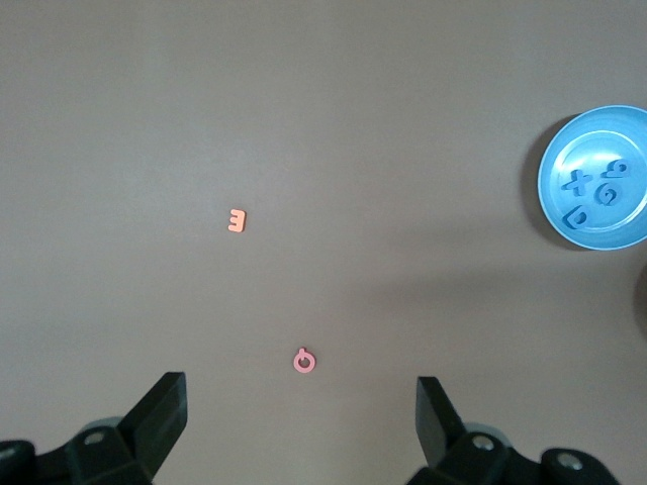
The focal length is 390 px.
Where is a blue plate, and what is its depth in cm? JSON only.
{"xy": [567, 152], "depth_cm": 55.0}
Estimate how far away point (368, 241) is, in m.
0.581
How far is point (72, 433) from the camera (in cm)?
63.4
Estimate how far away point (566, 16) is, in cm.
53.5
